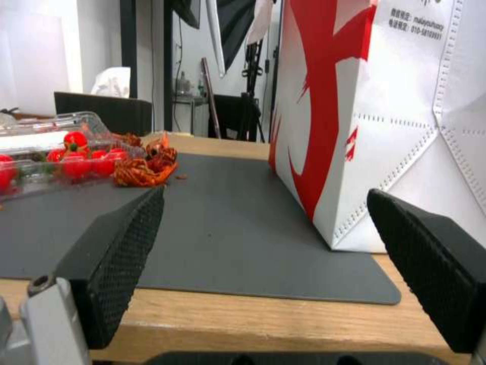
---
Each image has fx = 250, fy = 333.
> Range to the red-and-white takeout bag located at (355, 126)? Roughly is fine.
about 21 cm
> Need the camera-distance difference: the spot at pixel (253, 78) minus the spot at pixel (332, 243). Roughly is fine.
about 170 cm
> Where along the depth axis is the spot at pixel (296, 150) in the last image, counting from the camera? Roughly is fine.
about 31 cm
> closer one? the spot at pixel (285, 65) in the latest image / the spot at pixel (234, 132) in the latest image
the spot at pixel (285, 65) in the latest image
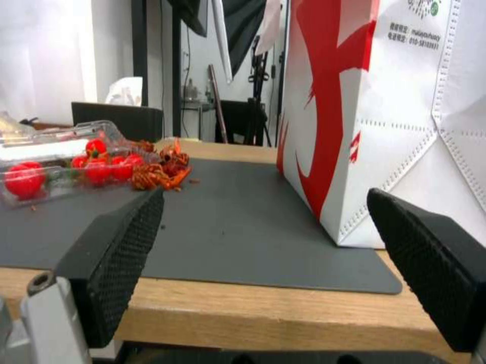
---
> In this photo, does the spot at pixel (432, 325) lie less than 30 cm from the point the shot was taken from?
yes
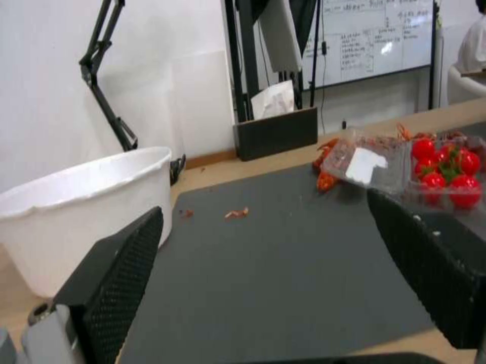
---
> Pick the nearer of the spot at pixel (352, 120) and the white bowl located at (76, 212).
the white bowl located at (76, 212)
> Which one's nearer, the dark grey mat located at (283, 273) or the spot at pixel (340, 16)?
the dark grey mat located at (283, 273)
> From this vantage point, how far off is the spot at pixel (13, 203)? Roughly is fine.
about 32 cm
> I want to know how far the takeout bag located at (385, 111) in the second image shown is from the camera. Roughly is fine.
about 23 cm
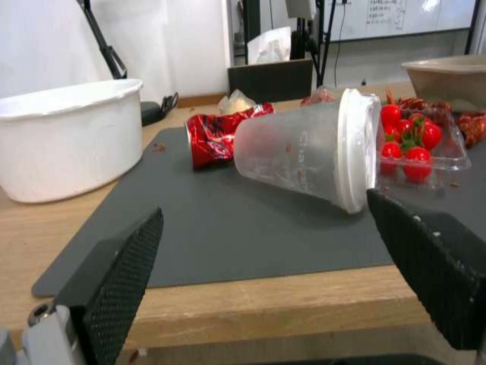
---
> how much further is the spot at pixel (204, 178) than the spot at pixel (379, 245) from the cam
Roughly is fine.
about 13 cm
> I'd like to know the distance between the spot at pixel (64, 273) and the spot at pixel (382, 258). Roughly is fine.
about 26 cm
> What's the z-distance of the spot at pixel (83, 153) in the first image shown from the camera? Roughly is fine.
about 33 cm
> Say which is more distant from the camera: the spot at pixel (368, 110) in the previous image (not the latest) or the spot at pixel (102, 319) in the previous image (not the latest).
the spot at pixel (368, 110) in the previous image (not the latest)
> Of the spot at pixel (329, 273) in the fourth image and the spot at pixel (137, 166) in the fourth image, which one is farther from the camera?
the spot at pixel (137, 166) in the fourth image
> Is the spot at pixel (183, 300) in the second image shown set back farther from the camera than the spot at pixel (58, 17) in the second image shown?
no
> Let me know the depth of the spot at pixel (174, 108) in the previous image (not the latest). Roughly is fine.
about 71 cm
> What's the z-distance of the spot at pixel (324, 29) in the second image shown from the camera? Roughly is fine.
about 27 cm
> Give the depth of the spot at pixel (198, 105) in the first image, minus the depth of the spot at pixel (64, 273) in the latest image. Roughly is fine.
192 cm
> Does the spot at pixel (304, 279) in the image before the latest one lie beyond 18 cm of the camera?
yes
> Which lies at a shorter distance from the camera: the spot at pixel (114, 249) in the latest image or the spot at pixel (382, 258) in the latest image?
the spot at pixel (114, 249) in the latest image
